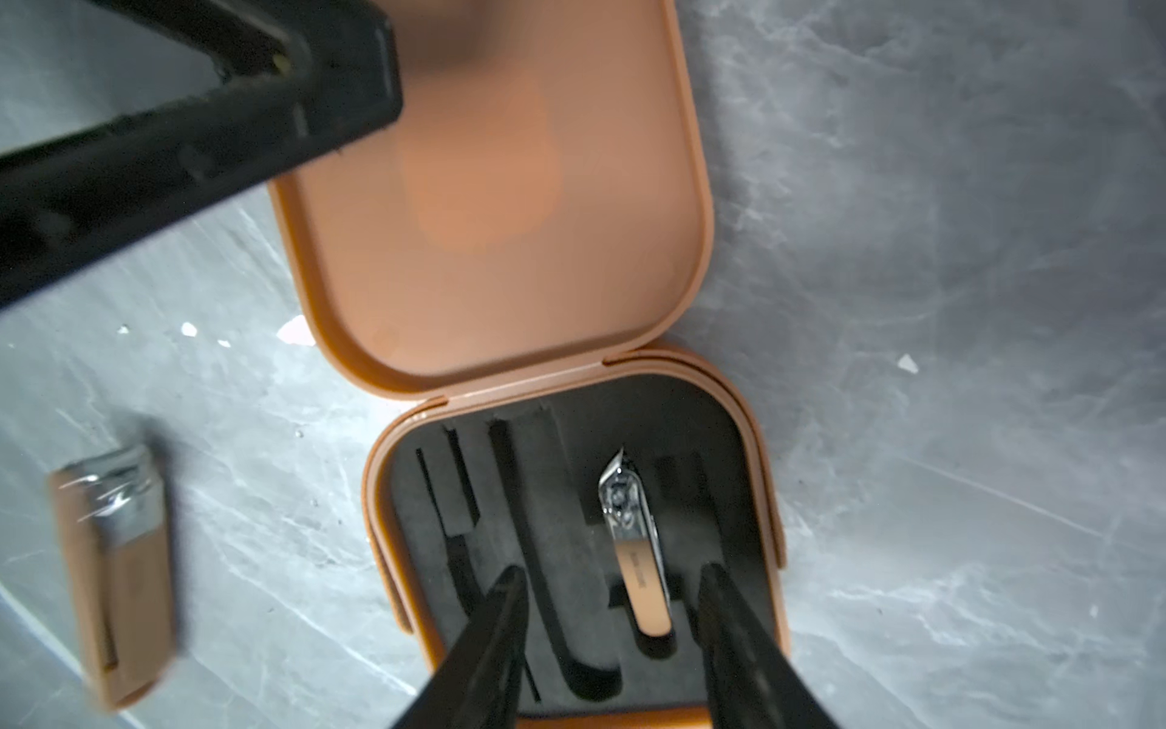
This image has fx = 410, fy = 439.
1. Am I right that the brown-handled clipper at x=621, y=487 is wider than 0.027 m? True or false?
False
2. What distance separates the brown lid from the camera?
0.104 m
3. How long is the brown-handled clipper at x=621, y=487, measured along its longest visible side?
0.049 m
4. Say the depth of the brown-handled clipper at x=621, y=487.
0.105 m
